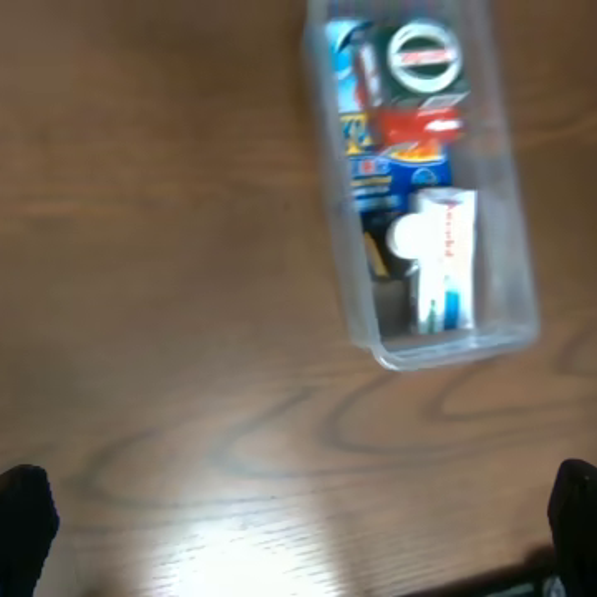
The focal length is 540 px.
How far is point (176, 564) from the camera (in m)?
0.448
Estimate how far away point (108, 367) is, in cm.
45.2
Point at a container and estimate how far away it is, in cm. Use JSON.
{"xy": [521, 249], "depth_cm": 41.4}
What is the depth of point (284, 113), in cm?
49.1
